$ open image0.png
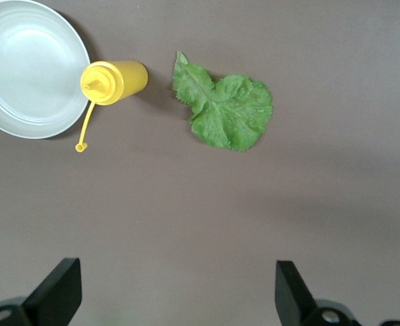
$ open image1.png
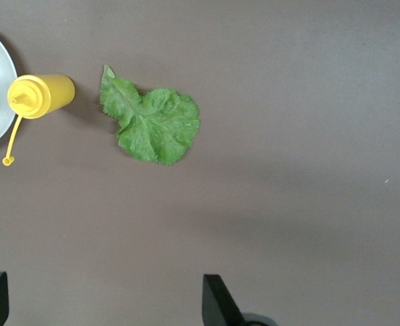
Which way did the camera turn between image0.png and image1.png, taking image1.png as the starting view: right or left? left
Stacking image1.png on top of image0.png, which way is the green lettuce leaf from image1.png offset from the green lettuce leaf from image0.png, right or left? left
